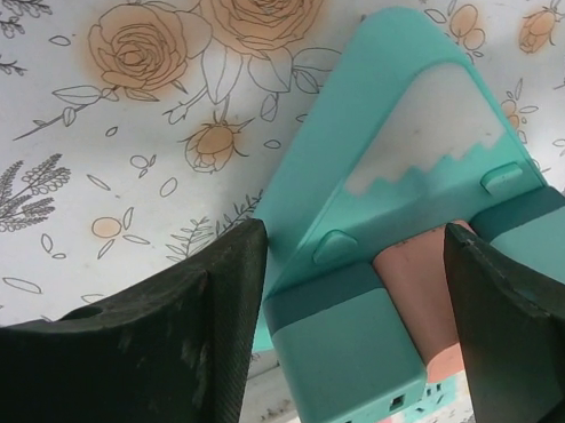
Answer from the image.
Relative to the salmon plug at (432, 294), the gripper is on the left.
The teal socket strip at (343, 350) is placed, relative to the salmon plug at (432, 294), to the left in this shot.
